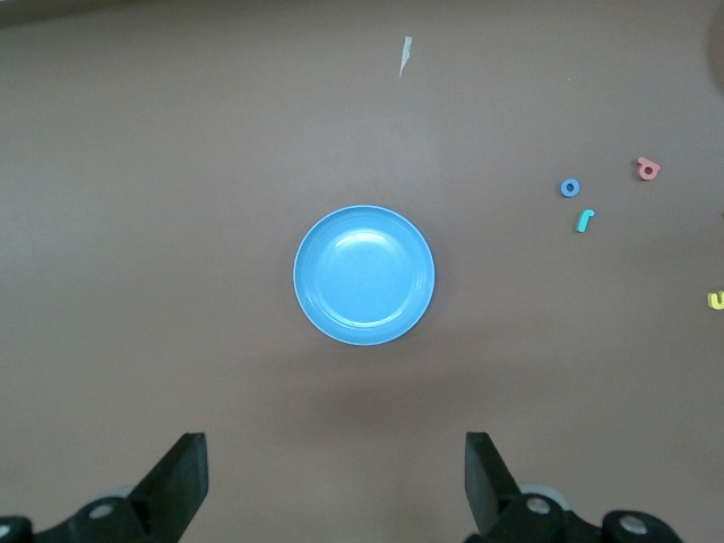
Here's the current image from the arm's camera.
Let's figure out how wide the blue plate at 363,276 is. 19.8 centimetres
